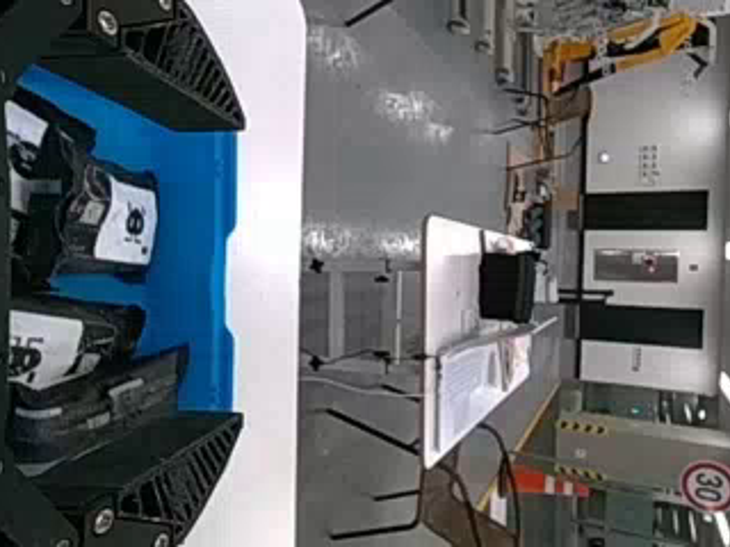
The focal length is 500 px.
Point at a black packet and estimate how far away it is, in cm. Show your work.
Location: (74, 336)
Edges: (74, 390), (78, 301)
Size in the image = √((78 − 74)² + (390 − 301)²) = 89 px
True size ≈ 5.9 cm
Depth = focal length × true size ÷ size in the image = 500 × 5.9 ÷ 89 = 33.1 cm
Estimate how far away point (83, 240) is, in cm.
30.2
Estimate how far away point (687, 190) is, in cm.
750.4
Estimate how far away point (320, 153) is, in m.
2.007
